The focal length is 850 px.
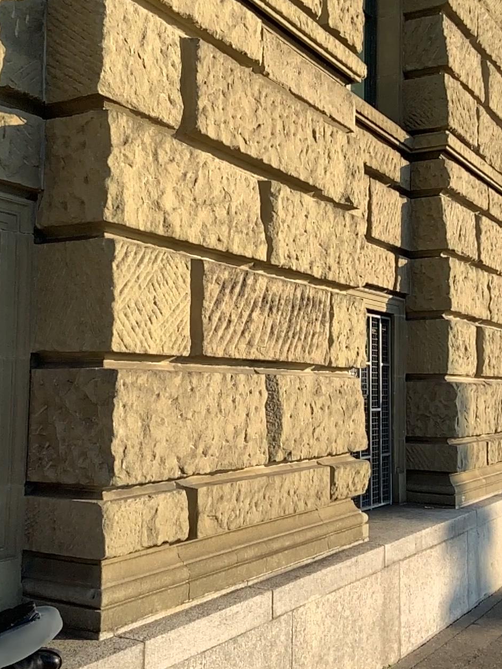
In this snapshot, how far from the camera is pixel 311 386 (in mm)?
4667

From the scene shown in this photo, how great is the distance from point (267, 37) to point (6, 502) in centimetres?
270

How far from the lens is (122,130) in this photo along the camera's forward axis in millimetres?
3385

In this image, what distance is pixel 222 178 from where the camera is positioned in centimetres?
403

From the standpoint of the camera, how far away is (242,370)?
406cm

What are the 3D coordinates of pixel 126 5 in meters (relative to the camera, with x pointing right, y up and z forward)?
(-0.50, 1.33, 3.46)

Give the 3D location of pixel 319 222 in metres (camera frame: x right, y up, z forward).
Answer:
(0.40, 0.65, 4.95)

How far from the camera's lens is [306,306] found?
470 centimetres

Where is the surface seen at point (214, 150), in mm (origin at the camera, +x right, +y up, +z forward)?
(-168, 860, 3976)

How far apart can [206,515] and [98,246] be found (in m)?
1.28

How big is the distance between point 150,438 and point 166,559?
0.52 meters

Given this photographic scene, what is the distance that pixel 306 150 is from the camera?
4870mm

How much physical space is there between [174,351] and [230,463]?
68 cm

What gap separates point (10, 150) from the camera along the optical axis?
3.33 metres

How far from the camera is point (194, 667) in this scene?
3439mm

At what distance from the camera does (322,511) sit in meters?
4.72
